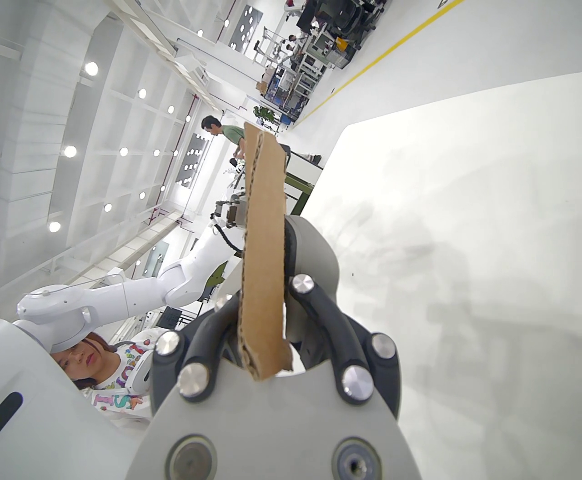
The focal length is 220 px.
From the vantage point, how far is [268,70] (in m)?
4.187

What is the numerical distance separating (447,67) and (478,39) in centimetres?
19.8

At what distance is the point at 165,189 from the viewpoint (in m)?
6.284

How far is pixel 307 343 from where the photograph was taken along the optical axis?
0.272ft

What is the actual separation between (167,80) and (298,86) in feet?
10.688

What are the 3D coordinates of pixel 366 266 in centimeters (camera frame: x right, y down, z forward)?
(11.7, 5.9, 31.8)

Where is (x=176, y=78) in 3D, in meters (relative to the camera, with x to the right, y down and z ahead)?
(-2.760, -3.677, 5.140)

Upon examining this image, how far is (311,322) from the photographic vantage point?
0.257 feet

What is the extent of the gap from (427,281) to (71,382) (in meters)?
0.579

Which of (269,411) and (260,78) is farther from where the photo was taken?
(260,78)

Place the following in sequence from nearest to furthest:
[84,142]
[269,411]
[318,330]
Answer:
[269,411] → [318,330] → [84,142]

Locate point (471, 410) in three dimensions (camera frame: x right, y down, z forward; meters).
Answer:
(0.135, 0.135, 0.140)

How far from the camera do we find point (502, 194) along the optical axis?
178 millimetres

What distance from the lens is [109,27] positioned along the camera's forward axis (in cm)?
327.3

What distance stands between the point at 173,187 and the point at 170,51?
11.384 ft

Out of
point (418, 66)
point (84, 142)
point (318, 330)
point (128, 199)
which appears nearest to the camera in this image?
point (318, 330)

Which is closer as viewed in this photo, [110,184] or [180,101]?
[110,184]

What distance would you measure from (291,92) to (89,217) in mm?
4976

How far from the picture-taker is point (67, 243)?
404.2cm

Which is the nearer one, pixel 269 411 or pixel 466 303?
pixel 269 411

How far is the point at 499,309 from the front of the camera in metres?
0.151

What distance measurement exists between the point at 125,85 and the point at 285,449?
5.859 metres

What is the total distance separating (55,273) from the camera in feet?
12.605
